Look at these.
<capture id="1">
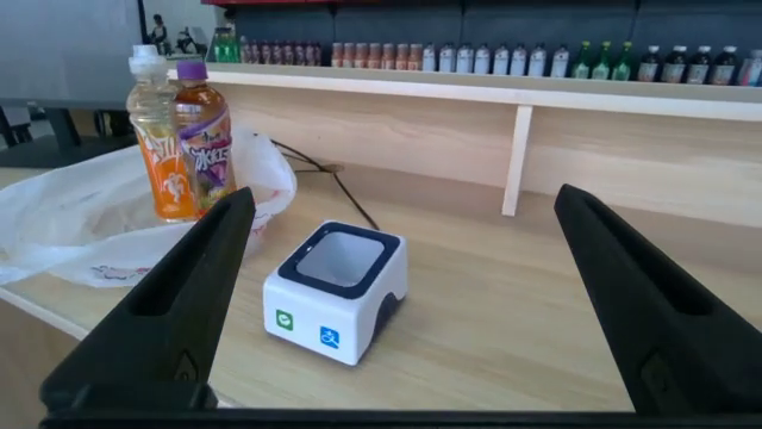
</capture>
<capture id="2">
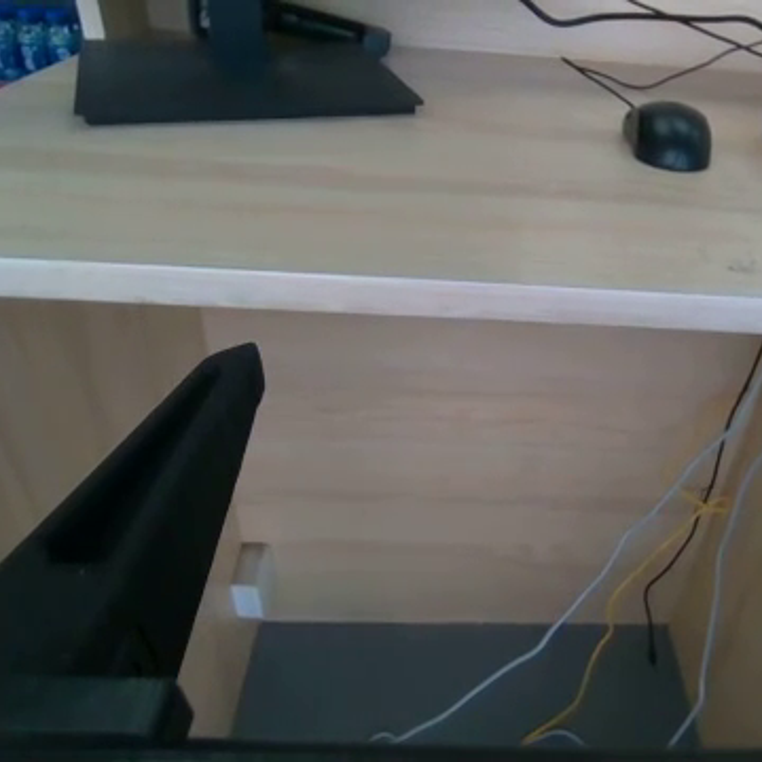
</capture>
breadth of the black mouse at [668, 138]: 57 millimetres
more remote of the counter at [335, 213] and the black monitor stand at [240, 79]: the black monitor stand
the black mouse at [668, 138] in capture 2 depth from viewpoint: 447 millimetres
